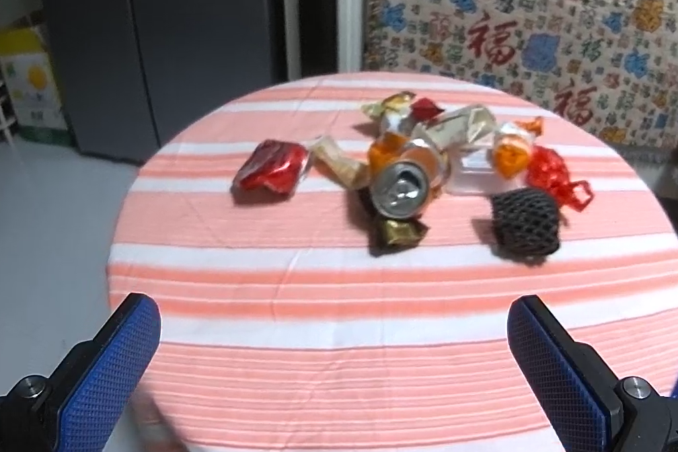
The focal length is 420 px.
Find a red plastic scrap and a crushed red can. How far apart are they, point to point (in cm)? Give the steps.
Red plastic scrap: pixel (557, 175), depth: about 39.8 cm
Crushed red can: pixel (271, 168), depth: about 39.8 cm
Difference in the image plane: about 29.6 cm
Depth difference = 39.8 - 39.8 = 0.0 cm
Straight-line distance = sqrt(difference in the image plane^2 + depth difference^2) = sqrt(29.6^2 + 0.0^2) = 29.6 cm
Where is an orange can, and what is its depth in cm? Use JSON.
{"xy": [402, 185], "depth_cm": 36.5}
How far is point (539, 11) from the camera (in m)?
0.80
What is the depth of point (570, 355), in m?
0.08
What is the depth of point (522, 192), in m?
0.37
